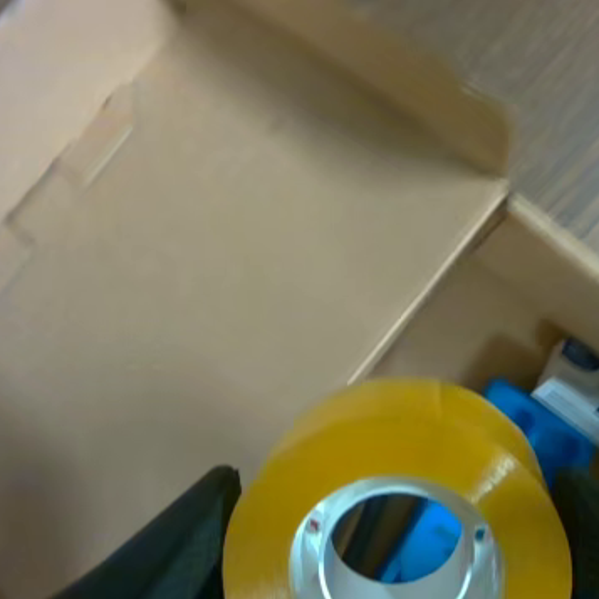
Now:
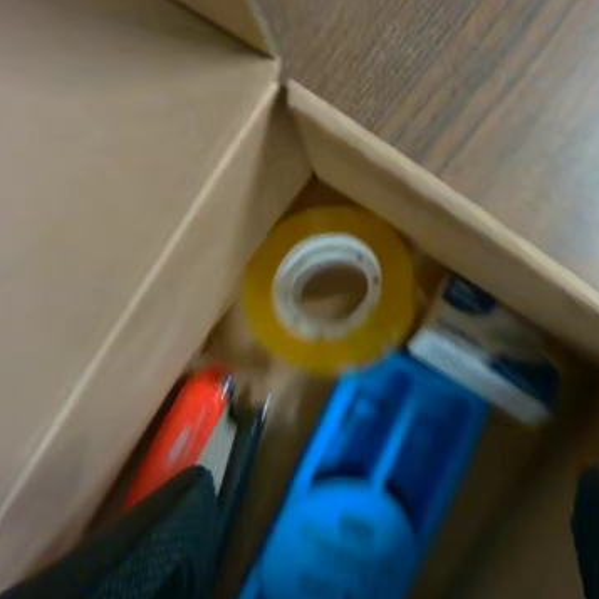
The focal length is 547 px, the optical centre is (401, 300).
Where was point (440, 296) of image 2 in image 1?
[557, 353]
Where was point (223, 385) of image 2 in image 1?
hidden
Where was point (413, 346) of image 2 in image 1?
[536, 391]
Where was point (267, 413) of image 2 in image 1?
hidden
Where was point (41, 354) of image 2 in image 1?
[329, 356]
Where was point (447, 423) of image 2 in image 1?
[558, 457]
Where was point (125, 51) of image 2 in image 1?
[403, 168]
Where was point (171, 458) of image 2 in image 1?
hidden
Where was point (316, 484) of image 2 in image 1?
hidden
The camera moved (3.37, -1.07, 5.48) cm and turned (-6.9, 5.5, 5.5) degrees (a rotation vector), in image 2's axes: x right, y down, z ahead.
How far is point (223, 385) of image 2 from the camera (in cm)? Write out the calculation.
In image 1: hidden, so can't triangulate
Depth by eye ≈ 18.9 cm
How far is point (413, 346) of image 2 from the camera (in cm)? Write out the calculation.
In image 1: (536, 391)
Lens distortion: small
Without the rotation = (536, 391) rotated by (6.9, -5.5, -5.5) degrees = (485, 313)
Disparity in x = 485 − 413 = 72 px
Pixels from centre = 485 − 401 = 84 px
Depth = (focal length × move right − pixels from centre × move ahead) ÷ disparity = (547 × 3.37 − 84 × 5.48) ÷ 72 = (1843.39 − 460.32) ÷ 72 = 1383.07 ÷ 72 = 19.2 cm
